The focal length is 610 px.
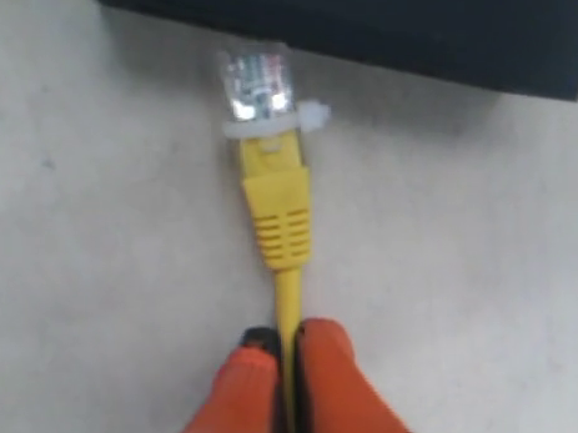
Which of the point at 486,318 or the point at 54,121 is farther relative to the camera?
the point at 486,318

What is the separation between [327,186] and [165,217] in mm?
33

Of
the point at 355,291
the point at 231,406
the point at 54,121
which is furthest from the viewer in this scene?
the point at 355,291

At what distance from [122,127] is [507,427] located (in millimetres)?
112

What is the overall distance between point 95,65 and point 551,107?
0.092m

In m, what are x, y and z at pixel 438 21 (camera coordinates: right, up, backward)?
(0.023, 0.030, -0.096)

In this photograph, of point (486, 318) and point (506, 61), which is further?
point (486, 318)

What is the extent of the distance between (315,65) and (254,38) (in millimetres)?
21

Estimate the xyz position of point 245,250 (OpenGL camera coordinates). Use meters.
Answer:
(-0.009, -0.007, -0.124)

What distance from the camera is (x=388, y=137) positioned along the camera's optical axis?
0.124m

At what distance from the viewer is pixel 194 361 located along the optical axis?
0.128 metres

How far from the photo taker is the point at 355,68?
11.9 cm

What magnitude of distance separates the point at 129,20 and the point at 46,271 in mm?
49

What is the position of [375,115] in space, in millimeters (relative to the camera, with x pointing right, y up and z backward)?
(17, 20, -122)

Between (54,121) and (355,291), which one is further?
(355,291)

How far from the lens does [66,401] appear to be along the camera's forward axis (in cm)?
12.4

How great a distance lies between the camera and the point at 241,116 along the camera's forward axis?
0.103m

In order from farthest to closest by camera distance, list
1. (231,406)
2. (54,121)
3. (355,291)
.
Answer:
(355,291), (54,121), (231,406)

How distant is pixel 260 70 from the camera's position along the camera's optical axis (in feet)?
0.335

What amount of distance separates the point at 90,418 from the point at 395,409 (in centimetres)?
6.6

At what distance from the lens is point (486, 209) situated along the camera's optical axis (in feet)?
0.437

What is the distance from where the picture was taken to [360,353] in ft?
0.445

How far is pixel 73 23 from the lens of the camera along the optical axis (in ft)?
0.349
